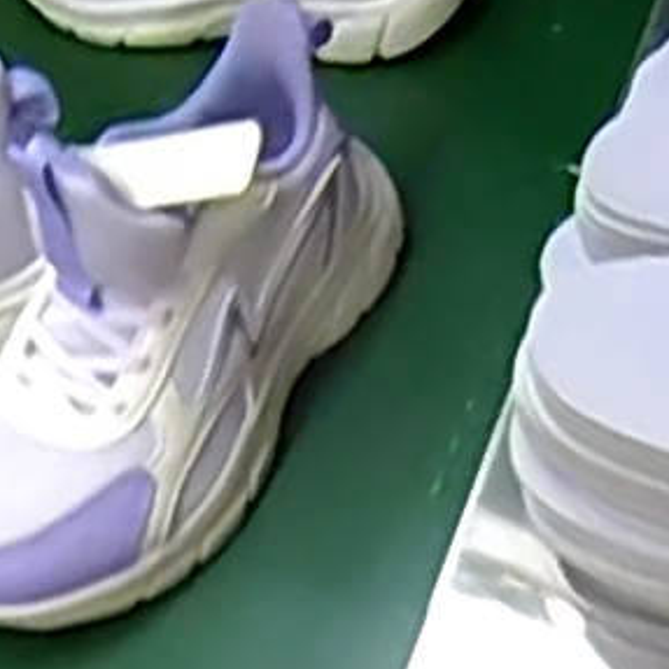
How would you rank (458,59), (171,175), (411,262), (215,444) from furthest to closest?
(458,59) > (411,262) > (215,444) > (171,175)

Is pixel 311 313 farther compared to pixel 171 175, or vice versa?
pixel 311 313

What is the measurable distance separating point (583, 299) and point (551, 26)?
0.908 ft

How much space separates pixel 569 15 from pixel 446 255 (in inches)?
5.85

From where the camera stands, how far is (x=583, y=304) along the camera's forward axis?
0.499m

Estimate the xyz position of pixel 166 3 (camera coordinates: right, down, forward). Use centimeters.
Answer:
(-7.7, -15.2, 75.5)

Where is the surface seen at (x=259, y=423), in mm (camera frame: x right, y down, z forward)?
(-27, 33, 588)

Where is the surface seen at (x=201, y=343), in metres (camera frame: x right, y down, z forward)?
(-0.046, 0.003, 0.562)

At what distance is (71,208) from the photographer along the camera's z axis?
51.9 centimetres

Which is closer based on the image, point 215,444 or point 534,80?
point 215,444

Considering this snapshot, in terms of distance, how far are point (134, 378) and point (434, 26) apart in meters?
0.262

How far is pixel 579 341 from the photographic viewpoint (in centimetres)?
50.4

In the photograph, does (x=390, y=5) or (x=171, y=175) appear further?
(x=390, y=5)

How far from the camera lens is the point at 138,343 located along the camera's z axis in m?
0.556

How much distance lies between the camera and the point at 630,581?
494 millimetres

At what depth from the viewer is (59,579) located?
0.543m

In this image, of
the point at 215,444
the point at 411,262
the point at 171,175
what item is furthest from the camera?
the point at 411,262

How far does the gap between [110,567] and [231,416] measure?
69 mm

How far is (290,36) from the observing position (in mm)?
595

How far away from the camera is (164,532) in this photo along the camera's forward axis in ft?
1.824

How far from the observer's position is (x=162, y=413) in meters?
0.554

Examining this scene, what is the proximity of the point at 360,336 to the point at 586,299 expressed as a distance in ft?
0.540
